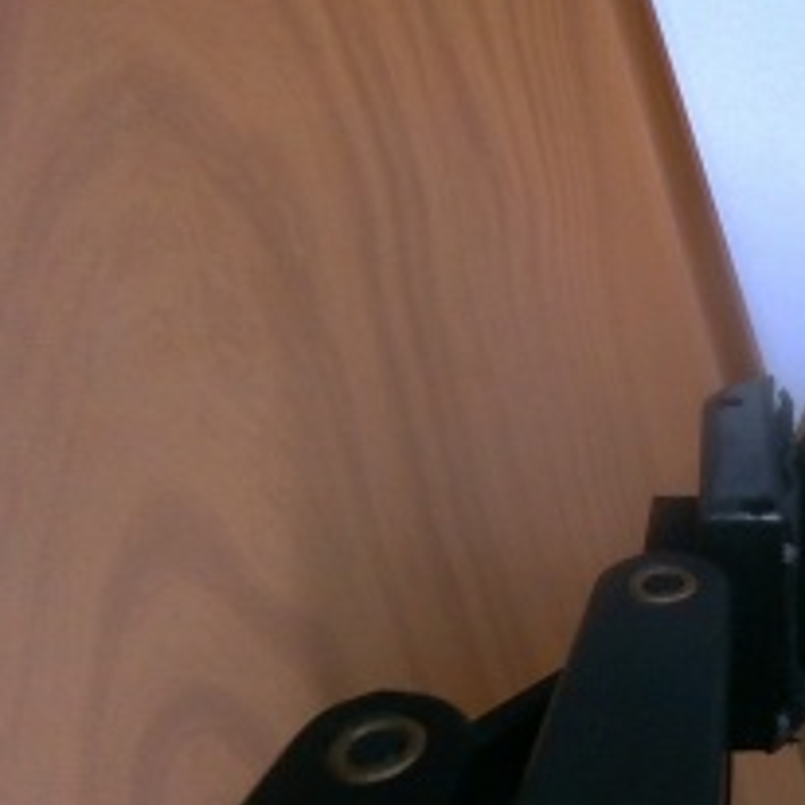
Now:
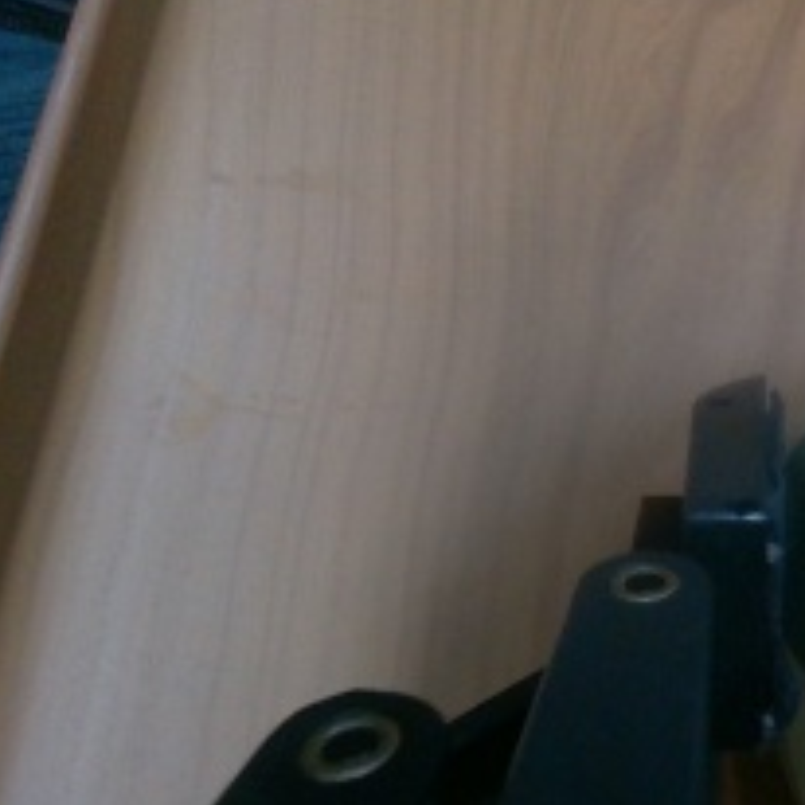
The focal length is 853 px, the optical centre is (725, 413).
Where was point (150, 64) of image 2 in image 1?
out of view
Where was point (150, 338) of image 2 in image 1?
out of view
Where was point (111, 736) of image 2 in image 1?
out of view
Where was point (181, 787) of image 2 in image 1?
out of view
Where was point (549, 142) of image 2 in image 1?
out of view
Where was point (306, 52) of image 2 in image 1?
out of view
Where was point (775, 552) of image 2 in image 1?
on the gripper
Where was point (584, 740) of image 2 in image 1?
on the gripper
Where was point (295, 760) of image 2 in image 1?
on the gripper
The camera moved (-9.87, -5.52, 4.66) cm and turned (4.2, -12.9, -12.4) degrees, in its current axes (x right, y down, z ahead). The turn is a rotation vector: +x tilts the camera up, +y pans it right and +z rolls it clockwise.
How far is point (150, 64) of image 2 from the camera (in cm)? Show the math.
Same point in image 1: out of view, so can't triangulate
Depth ≈ 12.1 cm
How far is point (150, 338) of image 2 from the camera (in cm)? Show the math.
Same point in image 1: out of view, so can't triangulate
Depth ≈ 11.0 cm
